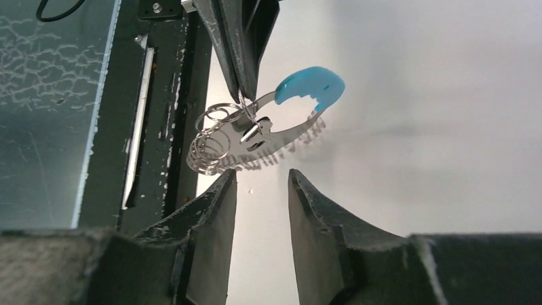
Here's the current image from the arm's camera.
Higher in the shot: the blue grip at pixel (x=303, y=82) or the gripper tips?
The blue grip at pixel (x=303, y=82).
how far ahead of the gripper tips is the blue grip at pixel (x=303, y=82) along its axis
69 mm.
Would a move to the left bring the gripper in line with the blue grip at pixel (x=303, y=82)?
No.
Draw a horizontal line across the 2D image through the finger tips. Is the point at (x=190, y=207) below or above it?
Below.
